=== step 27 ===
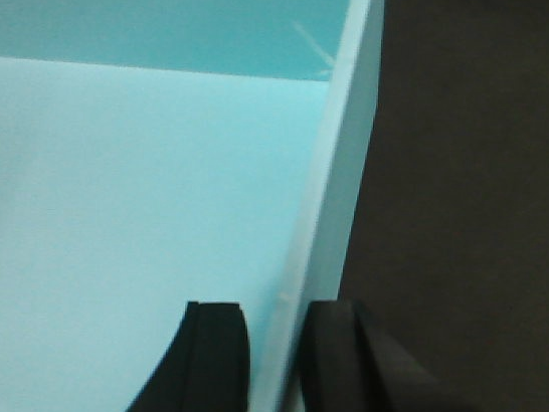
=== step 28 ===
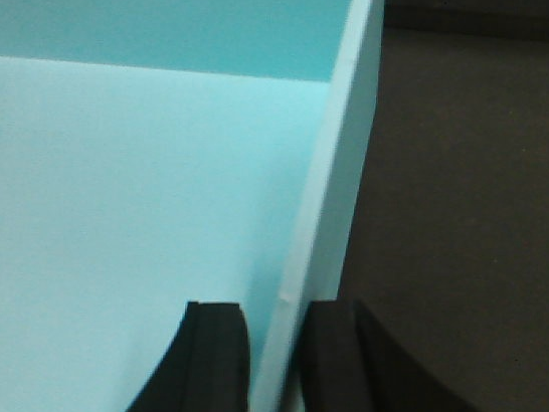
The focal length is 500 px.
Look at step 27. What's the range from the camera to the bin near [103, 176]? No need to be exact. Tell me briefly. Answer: 221 millimeters from the camera.
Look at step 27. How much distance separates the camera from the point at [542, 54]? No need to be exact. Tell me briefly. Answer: Somewhere near 688 millimeters.
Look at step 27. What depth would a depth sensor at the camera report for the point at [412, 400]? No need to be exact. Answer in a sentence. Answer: The camera is 77 millimeters from the point at [412, 400].
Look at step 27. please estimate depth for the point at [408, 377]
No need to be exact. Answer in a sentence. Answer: It's about 85 millimeters away.
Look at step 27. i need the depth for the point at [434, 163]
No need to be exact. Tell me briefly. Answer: 594 millimeters.
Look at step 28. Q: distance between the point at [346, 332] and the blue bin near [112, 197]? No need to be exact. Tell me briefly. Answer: Looks like 142 millimeters.
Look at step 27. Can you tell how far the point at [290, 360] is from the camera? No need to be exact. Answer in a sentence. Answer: I'd say 111 millimeters.
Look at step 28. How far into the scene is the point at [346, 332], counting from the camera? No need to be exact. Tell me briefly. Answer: 104 millimeters from the camera.
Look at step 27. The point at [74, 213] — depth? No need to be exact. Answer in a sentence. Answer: I'd say 218 millimeters.
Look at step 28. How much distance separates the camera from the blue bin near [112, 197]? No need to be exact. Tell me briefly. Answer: Roughly 214 millimeters from the viewpoint.
